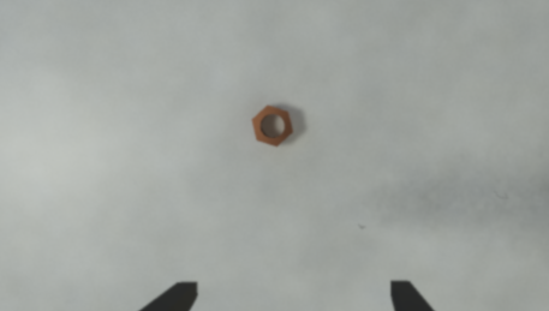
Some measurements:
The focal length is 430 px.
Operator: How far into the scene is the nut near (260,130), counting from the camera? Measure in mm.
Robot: roughly 187mm
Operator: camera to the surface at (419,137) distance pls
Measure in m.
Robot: roughly 0.189m
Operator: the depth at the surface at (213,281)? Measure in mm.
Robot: roughly 204mm
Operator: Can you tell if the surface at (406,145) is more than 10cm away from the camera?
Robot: yes
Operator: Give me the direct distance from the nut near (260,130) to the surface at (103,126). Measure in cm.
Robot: roughly 7.1cm
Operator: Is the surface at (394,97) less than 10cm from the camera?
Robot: no
